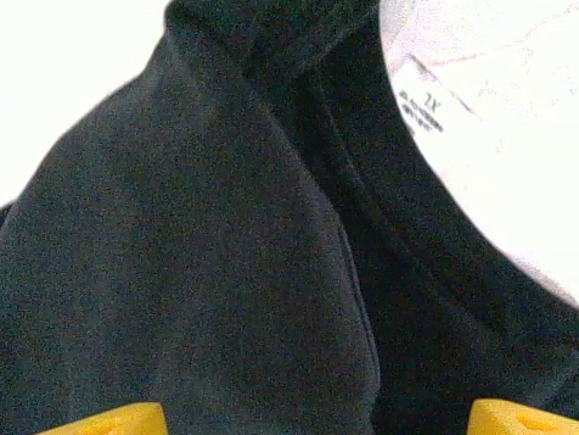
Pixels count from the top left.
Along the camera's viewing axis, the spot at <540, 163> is 140 millimetres out.
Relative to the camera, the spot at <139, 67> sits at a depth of 158 millimetres.
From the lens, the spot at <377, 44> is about 144 millimetres away.
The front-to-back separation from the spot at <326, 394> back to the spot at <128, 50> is 55 millimetres.
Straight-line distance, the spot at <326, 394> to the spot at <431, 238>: 63 millimetres.
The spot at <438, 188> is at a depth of 144 millimetres.
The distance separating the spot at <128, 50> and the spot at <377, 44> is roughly 79 millimetres.
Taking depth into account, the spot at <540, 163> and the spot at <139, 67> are 128 millimetres apart.
